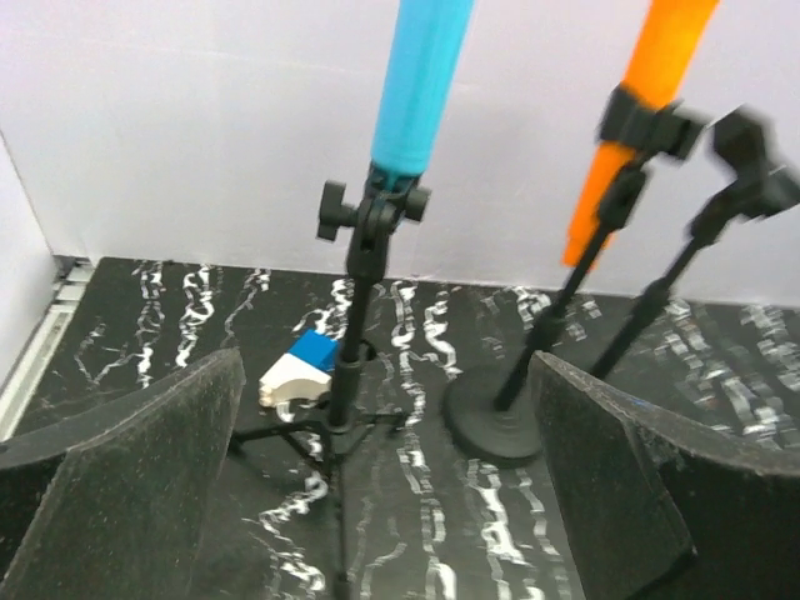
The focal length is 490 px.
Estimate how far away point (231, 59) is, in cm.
41.9
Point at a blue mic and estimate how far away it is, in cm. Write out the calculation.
Position in the image: (424, 81)
Edge pixels: (386, 78), (449, 91)
Apparent size = √((449 - 386)² + (91 - 78)²) = 64 px
True size ≈ 3.1 cm
Distance = focal length × true size / apparent size = 490 × 3.1 / 64 = 23.7 cm
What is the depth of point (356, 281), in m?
0.247
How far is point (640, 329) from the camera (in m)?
0.457
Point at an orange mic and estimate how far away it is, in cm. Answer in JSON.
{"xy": [650, 101], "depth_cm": 30.0}
